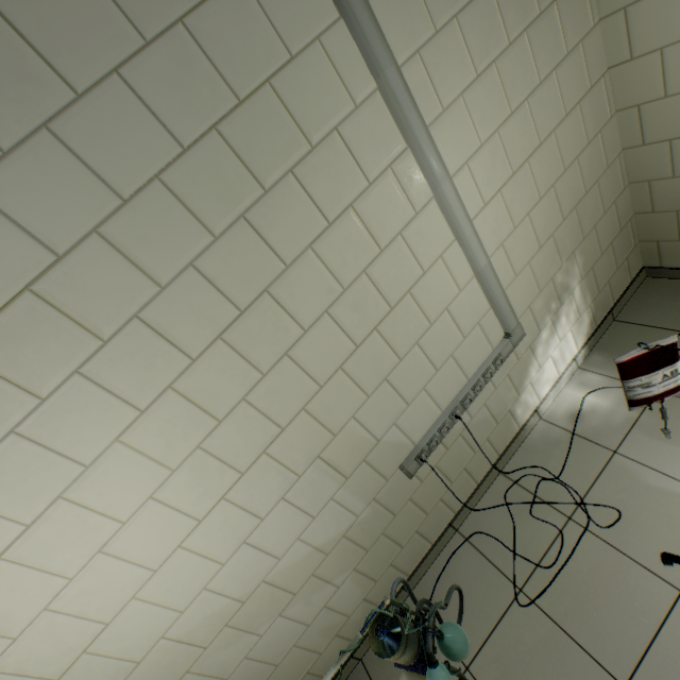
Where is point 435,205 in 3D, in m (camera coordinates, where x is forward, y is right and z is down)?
(1.61, 0.45, -0.64)

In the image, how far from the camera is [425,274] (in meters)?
1.68

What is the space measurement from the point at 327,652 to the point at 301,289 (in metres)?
2.17

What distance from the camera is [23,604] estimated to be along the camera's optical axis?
119 cm

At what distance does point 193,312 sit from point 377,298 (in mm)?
794

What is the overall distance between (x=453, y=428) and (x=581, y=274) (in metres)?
1.41

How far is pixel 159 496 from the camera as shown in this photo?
1.33m

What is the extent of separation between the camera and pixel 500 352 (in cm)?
205

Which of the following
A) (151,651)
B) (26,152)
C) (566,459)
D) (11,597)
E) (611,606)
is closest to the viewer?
(26,152)

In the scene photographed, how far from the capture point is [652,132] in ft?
6.63

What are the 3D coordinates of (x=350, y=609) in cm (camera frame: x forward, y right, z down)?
(203, 6, 161)

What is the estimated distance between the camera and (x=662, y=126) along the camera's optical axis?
6.48 feet

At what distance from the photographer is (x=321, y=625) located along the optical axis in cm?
194

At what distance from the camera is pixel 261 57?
1.13 meters

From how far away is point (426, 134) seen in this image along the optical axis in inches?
57.1

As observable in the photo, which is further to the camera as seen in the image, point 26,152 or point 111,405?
point 111,405

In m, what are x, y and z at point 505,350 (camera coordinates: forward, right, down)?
(2.06, 1.00, 0.06)

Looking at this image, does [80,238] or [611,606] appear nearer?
[80,238]

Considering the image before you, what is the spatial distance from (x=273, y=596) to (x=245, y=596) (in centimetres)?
16

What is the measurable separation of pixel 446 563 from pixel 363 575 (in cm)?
60

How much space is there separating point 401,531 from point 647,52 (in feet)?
9.75

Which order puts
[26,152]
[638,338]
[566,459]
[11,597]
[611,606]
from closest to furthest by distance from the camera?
[26,152] → [11,597] → [611,606] → [566,459] → [638,338]

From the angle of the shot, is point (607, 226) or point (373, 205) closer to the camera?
point (373, 205)
